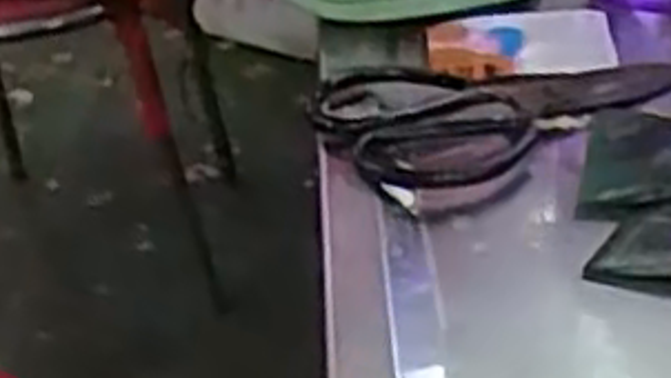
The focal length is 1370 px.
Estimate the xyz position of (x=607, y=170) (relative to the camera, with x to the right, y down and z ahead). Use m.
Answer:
(0.122, -0.008, 0.608)

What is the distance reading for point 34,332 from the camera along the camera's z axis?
1.680 metres

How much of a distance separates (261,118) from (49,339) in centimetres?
42.3

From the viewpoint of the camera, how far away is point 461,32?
28.37 inches

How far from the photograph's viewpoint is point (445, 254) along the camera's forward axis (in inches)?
22.30

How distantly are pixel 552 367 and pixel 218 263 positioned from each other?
1.221 m

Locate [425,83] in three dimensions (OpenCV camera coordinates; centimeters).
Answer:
(4.4, -5.2, 67.2)

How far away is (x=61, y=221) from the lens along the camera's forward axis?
185.2 cm

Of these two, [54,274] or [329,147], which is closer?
[329,147]

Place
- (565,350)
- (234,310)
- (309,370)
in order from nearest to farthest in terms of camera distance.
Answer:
(565,350), (309,370), (234,310)

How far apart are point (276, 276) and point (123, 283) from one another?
214mm

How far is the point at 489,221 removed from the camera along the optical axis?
1.903 feet

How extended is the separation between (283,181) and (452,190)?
1.188m

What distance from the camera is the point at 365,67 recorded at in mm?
684

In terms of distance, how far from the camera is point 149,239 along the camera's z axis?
1.775m

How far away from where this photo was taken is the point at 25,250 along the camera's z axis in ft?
5.978

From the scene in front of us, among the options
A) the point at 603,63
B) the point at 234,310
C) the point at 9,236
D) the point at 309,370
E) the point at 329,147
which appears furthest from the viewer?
the point at 9,236

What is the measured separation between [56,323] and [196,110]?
349 mm

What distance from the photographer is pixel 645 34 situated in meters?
0.757

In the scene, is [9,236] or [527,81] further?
[9,236]

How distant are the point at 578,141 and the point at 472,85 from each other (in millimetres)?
67

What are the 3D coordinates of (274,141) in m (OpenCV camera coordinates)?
(-0.081, -0.064, 1.840)

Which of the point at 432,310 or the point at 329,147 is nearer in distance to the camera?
the point at 432,310
